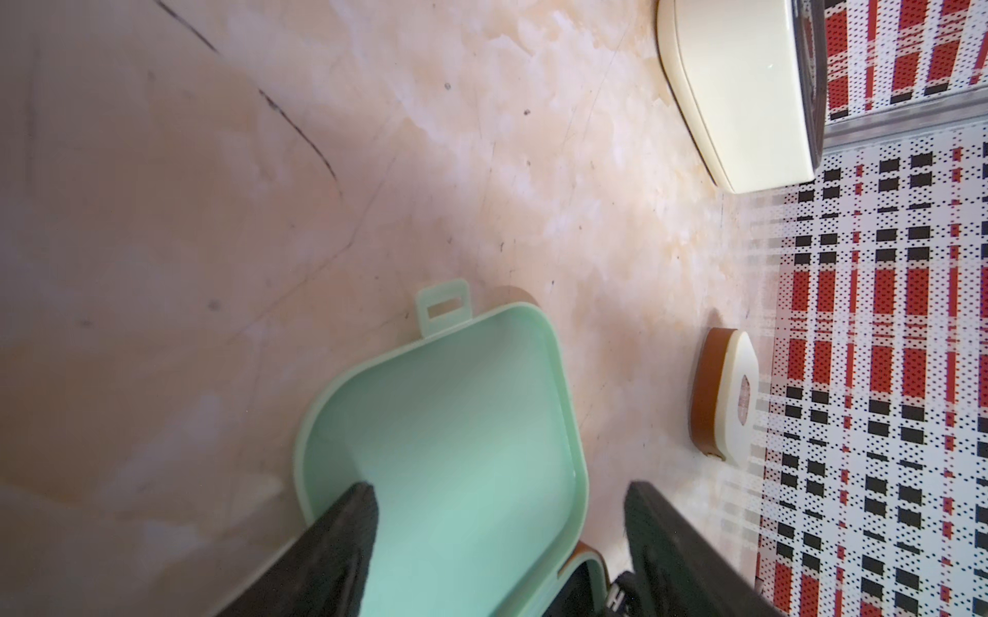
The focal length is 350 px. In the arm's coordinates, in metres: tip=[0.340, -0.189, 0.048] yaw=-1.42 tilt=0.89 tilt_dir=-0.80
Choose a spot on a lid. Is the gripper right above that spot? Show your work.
Lid: at (447, 422)
Going straight down, the gripper lands at: (433, 465)
Error right in the picture: about 0.006 m
Error up in the picture: about 0.012 m
Picture right, in the arm's axes = (cos(yaw), sin(yaw)) = (cos(-1.42), sin(-1.42)) = (0.150, -0.989)
Picture up, in the arm's axes = (-sin(yaw), cos(yaw)) = (0.989, 0.150)
Move = error right * picture right + error up * picture up = 0.006 * (0.150, -0.989) + 0.012 * (0.989, 0.150) = (0.013, -0.004) m
Target = tip + move = (0.340, -0.189) + (0.013, -0.004) = (0.353, -0.193) m
Length of the move = sqrt(0.013^2 + (-0.004)^2) = 0.014 m
Lined up (within 0.02 m)? 0.014 < 0.02, so yes
